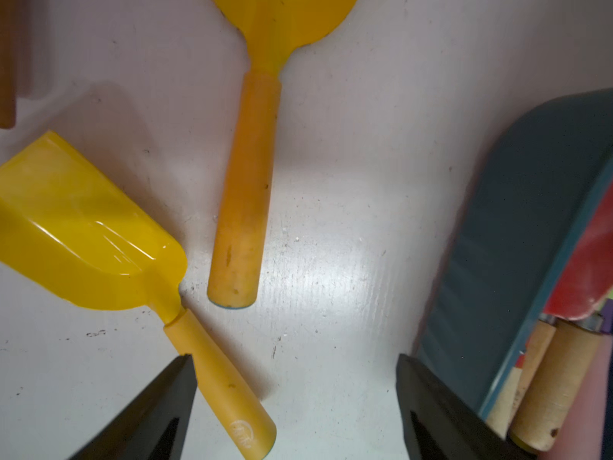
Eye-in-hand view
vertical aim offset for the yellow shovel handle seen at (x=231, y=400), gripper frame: down 7 centimetres
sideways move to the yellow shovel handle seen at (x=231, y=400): left 4 centimetres
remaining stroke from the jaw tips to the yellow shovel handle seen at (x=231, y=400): 3 centimetres
